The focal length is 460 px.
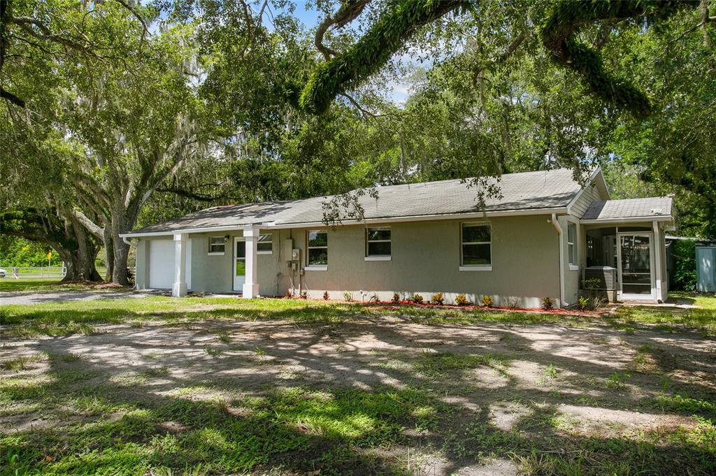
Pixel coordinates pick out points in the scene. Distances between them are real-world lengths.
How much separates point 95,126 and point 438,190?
10293mm

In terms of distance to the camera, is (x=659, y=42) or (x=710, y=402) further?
(x=659, y=42)

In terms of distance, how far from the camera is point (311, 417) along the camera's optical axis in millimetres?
3723

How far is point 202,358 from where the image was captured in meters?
5.90

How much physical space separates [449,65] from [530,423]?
7.59m

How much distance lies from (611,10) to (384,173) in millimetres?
21331

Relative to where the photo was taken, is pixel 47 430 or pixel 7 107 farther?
pixel 7 107

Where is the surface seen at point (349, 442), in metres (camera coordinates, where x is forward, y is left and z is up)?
(3.28, 0.06, -1.46)

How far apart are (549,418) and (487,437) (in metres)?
0.71

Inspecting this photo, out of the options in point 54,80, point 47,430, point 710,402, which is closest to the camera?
point 47,430

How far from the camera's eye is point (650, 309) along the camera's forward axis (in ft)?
38.9

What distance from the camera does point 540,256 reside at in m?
11.9

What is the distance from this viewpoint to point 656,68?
30.2 feet

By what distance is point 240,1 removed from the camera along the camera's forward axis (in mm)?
8859

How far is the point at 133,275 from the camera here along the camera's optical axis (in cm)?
2608

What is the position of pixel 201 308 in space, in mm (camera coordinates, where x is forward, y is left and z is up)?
(12234, 4172, -1885)

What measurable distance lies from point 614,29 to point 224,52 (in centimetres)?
798

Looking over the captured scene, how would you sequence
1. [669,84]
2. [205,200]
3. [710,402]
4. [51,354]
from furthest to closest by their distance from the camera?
[205,200] → [669,84] → [51,354] → [710,402]

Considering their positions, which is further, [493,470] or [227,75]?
[227,75]

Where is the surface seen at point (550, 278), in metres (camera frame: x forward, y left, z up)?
(11.72, -4.93, -1.04)

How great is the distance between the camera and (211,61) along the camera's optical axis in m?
12.2

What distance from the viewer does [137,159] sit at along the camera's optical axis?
835 inches

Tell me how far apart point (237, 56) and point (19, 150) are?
5.54m
